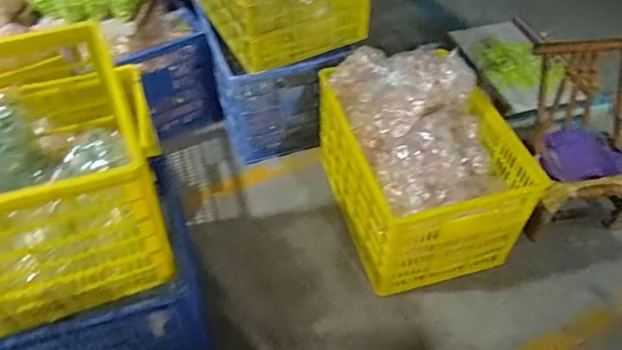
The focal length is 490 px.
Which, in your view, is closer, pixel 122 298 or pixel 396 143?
pixel 122 298

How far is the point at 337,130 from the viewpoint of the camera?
1.469 meters

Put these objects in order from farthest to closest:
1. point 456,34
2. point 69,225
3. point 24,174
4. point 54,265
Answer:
point 456,34
point 24,174
point 54,265
point 69,225

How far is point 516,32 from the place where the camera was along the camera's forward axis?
6.817ft

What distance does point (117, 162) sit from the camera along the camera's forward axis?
1020mm

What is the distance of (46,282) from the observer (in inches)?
37.78

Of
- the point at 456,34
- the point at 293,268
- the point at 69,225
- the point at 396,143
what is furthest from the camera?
the point at 456,34

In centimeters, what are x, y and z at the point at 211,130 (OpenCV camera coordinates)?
(-37.2, -16.5, 183.6)

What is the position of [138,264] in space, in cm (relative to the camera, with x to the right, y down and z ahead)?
(-36.0, 18.8, 102.4)

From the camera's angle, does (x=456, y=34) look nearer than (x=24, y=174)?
No

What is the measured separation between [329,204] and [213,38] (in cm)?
66.7

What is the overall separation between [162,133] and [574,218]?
57.14 inches

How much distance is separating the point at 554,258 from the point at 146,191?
49.57 inches

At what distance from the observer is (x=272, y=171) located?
67.41 inches

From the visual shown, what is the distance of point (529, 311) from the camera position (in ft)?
4.650

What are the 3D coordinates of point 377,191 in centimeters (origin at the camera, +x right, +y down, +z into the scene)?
(17.1, 4.3, 125.3)

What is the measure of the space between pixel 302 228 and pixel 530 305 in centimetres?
72.6

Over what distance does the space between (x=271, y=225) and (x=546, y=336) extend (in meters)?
0.884

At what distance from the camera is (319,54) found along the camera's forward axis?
1.586 metres

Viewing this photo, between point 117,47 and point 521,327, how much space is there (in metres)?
1.498

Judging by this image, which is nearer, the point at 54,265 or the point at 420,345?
the point at 54,265

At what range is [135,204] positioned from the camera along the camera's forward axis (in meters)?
0.880

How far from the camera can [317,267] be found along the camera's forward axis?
1.551 m
